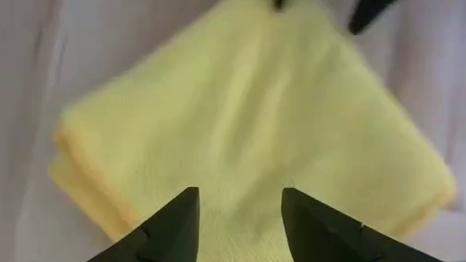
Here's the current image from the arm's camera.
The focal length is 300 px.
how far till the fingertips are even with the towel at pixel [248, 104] Approx. 2.2 inches
